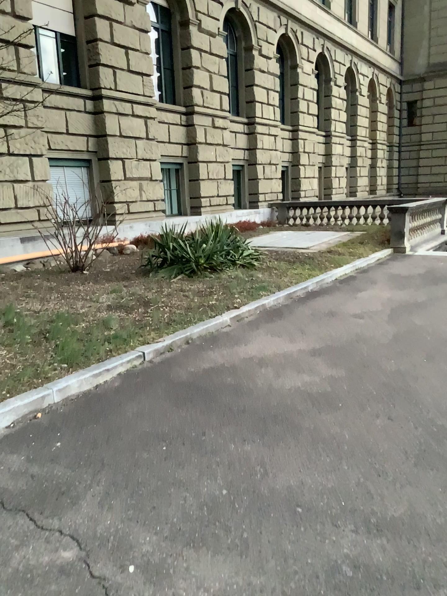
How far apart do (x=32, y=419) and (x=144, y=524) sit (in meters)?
1.45

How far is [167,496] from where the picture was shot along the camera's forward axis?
2539mm

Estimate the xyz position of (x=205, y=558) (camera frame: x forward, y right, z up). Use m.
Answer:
(2.11, -0.08, -1.14)

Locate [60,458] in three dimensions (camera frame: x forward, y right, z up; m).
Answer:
(2.89, -0.95, -0.98)

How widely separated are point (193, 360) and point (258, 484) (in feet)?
6.31

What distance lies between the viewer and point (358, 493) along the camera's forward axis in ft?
8.32

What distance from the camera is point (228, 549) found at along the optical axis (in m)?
2.17

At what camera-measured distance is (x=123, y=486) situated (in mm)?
2617

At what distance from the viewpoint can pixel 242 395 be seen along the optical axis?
12.2ft

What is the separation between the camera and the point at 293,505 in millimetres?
2455

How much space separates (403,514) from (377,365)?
6.48 feet

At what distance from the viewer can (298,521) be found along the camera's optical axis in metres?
2.34

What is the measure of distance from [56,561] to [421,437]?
219 centimetres

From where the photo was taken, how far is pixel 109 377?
4094mm

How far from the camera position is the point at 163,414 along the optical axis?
11.3ft

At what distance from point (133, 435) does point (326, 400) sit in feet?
4.62

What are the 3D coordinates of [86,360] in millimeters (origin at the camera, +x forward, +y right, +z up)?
(4289, -1180, -601)
